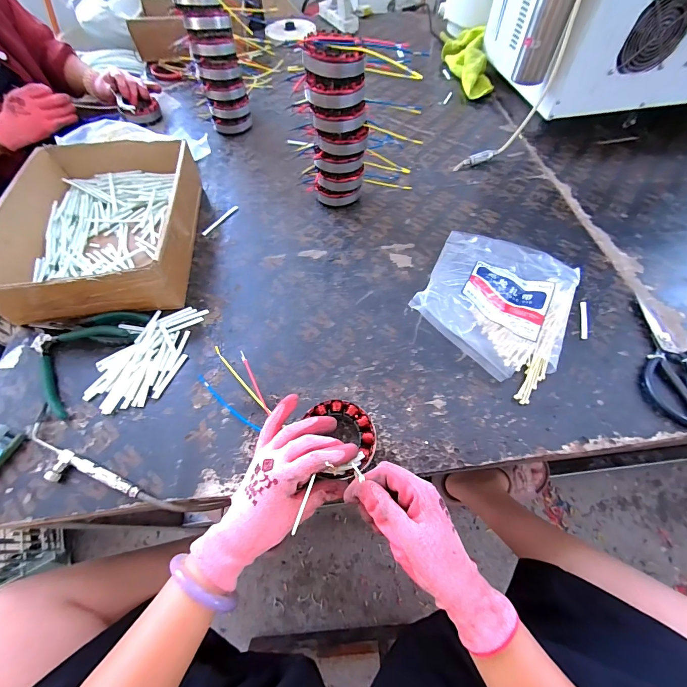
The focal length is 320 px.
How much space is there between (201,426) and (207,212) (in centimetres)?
40.8

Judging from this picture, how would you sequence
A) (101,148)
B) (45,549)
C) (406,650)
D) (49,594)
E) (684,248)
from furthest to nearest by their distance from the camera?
(45,549)
(101,148)
(684,248)
(406,650)
(49,594)

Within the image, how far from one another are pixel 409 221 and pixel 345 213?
11.8 cm

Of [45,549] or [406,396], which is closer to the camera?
[406,396]

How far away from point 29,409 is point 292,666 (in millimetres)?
446

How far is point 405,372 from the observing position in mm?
429

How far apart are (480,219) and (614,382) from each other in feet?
1.096

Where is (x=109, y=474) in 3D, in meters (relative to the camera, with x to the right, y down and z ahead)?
(-0.256, 0.143, 0.355)

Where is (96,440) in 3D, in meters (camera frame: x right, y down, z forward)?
(-0.290, 0.113, 0.380)

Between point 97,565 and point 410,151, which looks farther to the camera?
point 410,151

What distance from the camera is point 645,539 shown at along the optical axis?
0.778 m

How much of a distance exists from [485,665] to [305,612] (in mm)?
635

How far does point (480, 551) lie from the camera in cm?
79.0

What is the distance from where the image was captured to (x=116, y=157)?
0.633 meters

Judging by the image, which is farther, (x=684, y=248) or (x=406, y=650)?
(x=684, y=248)

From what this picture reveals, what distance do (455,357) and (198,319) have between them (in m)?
0.368

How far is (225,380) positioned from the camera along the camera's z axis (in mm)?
419

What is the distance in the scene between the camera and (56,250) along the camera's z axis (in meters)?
0.507

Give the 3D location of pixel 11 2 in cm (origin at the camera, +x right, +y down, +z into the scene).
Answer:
(-72.8, -74.7, 71.0)

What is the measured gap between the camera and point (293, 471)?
295 millimetres

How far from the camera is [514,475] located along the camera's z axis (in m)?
0.661

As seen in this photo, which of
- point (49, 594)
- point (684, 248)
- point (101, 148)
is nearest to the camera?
point (49, 594)

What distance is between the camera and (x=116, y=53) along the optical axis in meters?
1.070
